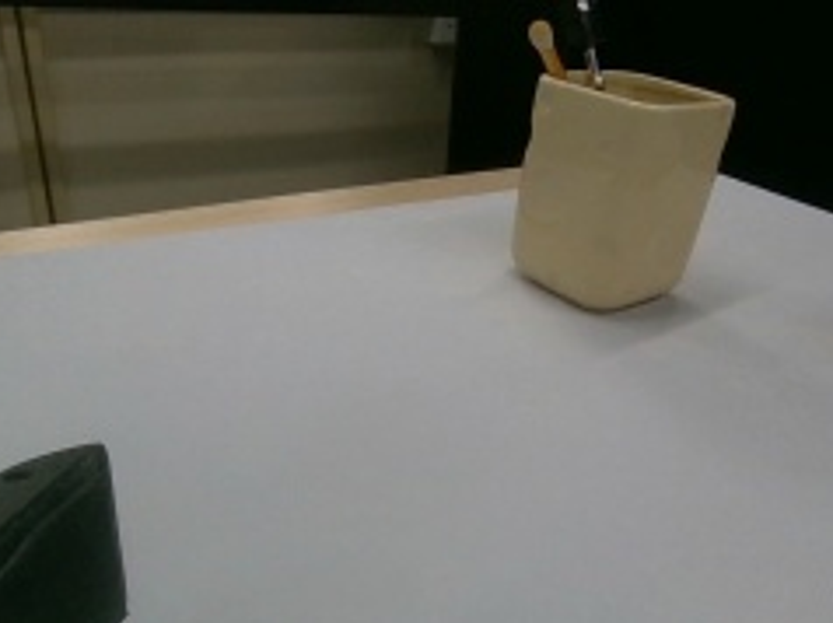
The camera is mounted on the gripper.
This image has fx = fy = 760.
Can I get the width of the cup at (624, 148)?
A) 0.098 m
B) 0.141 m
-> A
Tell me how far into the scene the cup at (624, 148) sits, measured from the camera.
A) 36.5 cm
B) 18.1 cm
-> A
